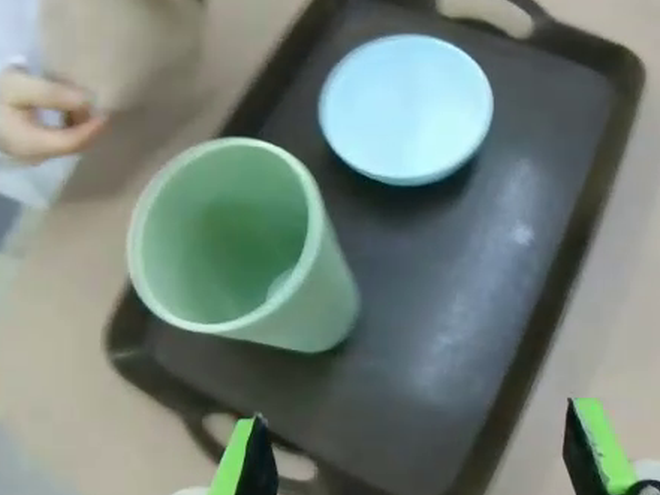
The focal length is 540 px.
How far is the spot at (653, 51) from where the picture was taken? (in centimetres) 38.5 cm
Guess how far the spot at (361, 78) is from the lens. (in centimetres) 36.7 cm
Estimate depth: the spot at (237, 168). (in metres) 0.257 m
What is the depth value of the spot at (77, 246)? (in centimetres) 44.4 cm
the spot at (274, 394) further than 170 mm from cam yes
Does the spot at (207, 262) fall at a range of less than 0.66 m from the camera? yes
